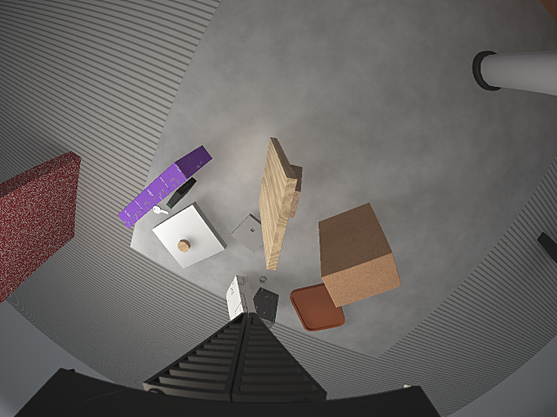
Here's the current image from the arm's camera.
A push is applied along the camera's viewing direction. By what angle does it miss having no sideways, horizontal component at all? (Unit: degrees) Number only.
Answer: 26
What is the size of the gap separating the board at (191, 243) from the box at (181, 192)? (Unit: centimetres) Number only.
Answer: 3
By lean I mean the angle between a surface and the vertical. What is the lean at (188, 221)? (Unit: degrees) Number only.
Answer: 90
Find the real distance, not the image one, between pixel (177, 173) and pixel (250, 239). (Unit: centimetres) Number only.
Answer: 26
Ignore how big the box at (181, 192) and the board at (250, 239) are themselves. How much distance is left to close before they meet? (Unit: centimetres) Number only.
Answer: 14
